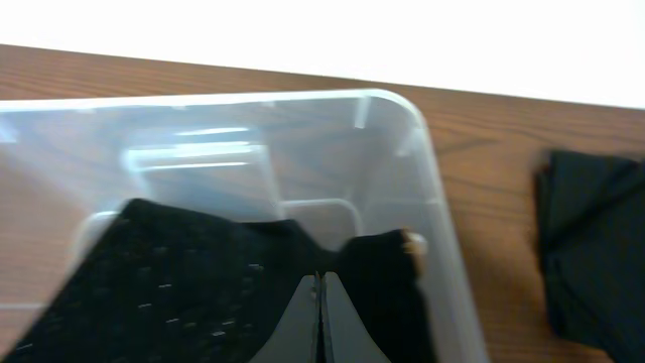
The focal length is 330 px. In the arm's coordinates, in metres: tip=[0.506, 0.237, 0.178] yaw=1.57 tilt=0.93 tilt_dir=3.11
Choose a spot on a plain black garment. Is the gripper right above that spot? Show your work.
Plain black garment: pixel (590, 186)
Where the gripper would land: (312, 337)
Offset right in the picture ≈ 0.268 m
Offset up in the picture ≈ 0.133 m
Picture right, in the arm's axes = (cos(yaw), sin(yaw)) = (cos(1.57), sin(1.57)) = (0.001, 1.000)
Picture up, in the arm's axes = (-sin(yaw), cos(yaw)) = (-1.000, 0.001)
Move = offset right × picture right + offset up × picture up = 0.268 × (0.001, 1.000) + 0.133 × (-1.000, 0.001) = (-0.133, 0.268) m
New position = tip + move = (0.506, 0.237) + (-0.133, 0.268) = (0.373, 0.505) m
Distance to move = √((-0.133)² + 0.268²) = 0.299 m
Lined up (within 0.02 m)? 0.299 ≥ 0.02, so no
